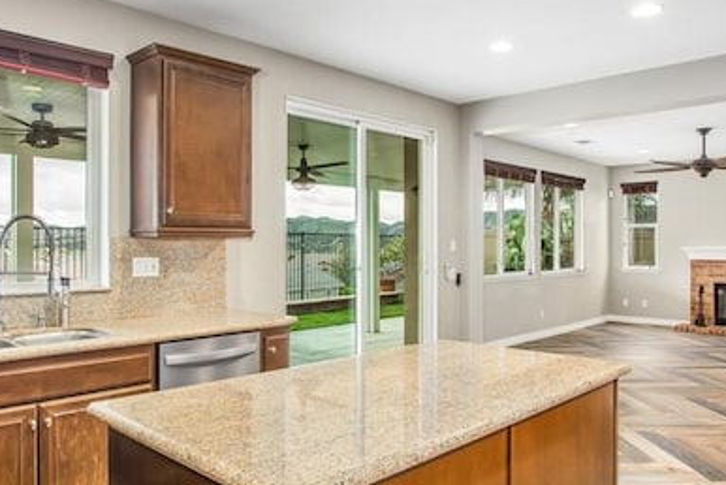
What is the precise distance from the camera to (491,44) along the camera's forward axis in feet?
13.9

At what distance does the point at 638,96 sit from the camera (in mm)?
4850

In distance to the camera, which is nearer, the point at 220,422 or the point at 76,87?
the point at 220,422

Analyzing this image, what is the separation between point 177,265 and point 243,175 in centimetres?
67

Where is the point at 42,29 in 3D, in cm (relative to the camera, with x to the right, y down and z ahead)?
(-165, -109, 320)

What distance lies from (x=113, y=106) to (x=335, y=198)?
6.23 ft

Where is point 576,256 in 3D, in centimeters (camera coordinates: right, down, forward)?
(331, 23, 950)

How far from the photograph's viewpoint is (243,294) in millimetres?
4074

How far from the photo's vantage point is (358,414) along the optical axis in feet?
4.91

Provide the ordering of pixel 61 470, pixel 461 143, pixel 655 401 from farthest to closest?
pixel 461 143 > pixel 655 401 > pixel 61 470

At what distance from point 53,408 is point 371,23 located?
2.78 m

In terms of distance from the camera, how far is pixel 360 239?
5037 millimetres

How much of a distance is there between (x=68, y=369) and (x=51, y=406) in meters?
0.16

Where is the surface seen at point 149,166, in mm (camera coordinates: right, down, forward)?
(-1155, -408, 3332)

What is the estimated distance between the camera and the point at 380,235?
17.4 feet

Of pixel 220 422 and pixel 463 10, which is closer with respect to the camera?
pixel 220 422

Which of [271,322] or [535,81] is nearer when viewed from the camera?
[271,322]

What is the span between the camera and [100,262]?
3.40m

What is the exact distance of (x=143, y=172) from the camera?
11.1 feet

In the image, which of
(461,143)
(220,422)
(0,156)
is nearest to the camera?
(220,422)

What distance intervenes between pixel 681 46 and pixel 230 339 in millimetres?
3561

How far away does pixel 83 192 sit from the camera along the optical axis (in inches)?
135

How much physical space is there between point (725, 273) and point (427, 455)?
945cm
